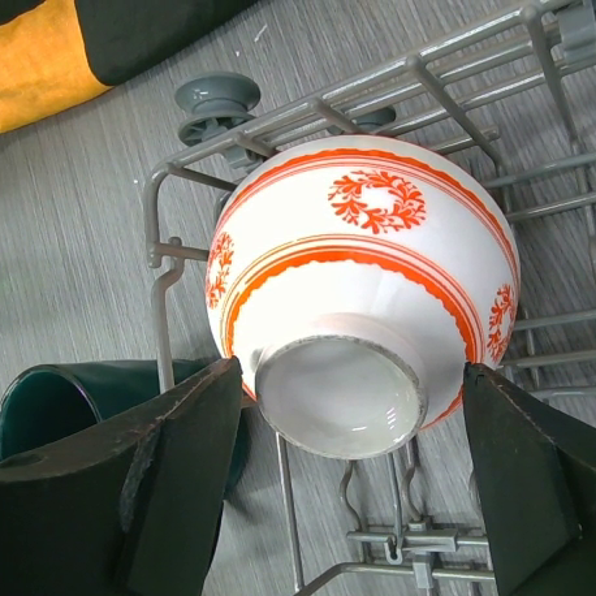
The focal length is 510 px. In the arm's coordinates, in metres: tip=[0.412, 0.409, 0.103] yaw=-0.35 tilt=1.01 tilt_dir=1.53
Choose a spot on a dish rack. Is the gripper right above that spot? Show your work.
Dish rack: at (548, 42)
Where the gripper would land: (349, 373)
Error right in the picture: about 0.058 m
Error up in the picture: about 0.083 m
Picture right, in the arm's axes = (cos(yaw), sin(yaw)) = (cos(-0.35), sin(-0.35)) = (0.939, -0.343)
Picture up, in the arm's axes = (-sin(yaw), cos(yaw)) = (0.343, 0.939)
Move = error right * picture right + error up * picture up = 0.058 * (0.939, -0.343) + 0.083 * (0.343, 0.939) = (0.083, 0.058) m
New position = tip + move = (0.412, 0.409) + (0.083, 0.058) = (0.495, 0.467) m
Distance to move = sqrt(0.083^2 + 0.058^2) = 0.101 m
Lined up (within 0.02 m)? 0.101 >= 0.02, so no
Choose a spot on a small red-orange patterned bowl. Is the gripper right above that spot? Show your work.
Small red-orange patterned bowl: at (363, 266)
Where the gripper would land: (349, 373)
Error right in the picture: about 0.011 m
Error up in the picture: about 0.029 m
Picture right, in the arm's axes = (cos(yaw), sin(yaw)) = (cos(-0.35), sin(-0.35)) = (0.939, -0.343)
Picture up, in the arm's axes = (-sin(yaw), cos(yaw)) = (0.343, 0.939)
Move = error right * picture right + error up * picture up = 0.011 * (0.939, -0.343) + 0.029 * (0.343, 0.939) = (0.020, 0.023) m
New position = tip + move = (0.412, 0.409) + (0.020, 0.023) = (0.432, 0.432) m
Distance to move = sqrt(0.020^2 + 0.023^2) = 0.030 m
Lined up (within 0.02 m)? 0.030 >= 0.02, so no
